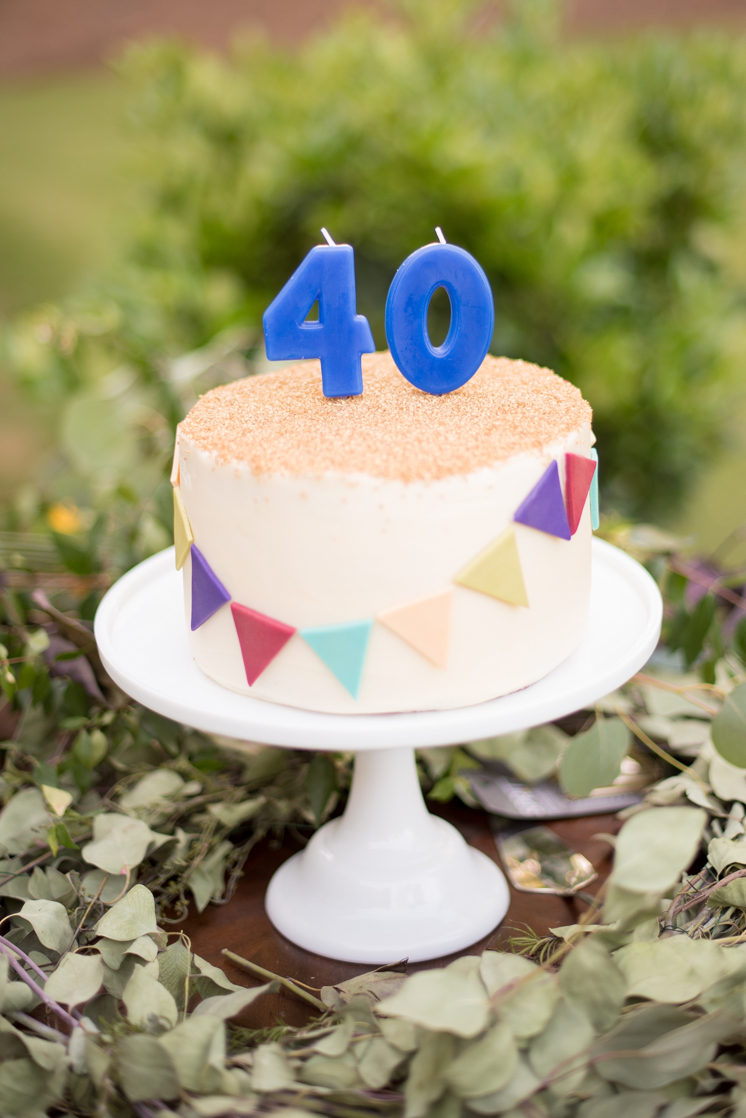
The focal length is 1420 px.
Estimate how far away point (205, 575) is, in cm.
61.9
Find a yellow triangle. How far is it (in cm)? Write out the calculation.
Location: (497, 571)
Edge pixels: (492, 542), (503, 600)
Apparent span = sqrt((503 - 492)^2 + (600 - 542)^2) = 59 px
Actual span ≈ 2.5 cm
Depth = focal length * actual span / apparent span = 1420 * 2.5 / 59 = 60.2 cm
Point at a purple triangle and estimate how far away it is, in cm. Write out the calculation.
Location: (204, 589)
Edge pixels: (197, 547), (203, 624)
Apparent span = sqrt((203 - 197)^2 + (624 - 547)^2) = 77 px
Actual span ≈ 3.4 cm
Depth = focal length * actual span / apparent span = 1420 * 3.4 / 77 = 62.7 cm
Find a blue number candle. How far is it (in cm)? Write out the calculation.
Location: (331, 323)
Edge pixels: (322, 230), (331, 395)
Apparent span = sqrt((331 - 322)^2 + (395 - 230)^2) = 165 px
Actual span ≈ 7.4 cm
Depth = focal length * actual span / apparent span = 1420 * 7.4 / 165 = 63.7 cm
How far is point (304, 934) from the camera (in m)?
0.669
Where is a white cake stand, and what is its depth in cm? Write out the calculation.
Location: (385, 812)
Edge pixels: (113, 678), (622, 682)
Apparent span = sqrt((622 - 113)^2 + (682 - 678)^2) = 509 px
Actual span ≈ 24.2 cm
Depth = focal length * actual span / apparent span = 1420 * 24.2 / 509 = 67.5 cm
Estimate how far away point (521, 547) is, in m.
0.599
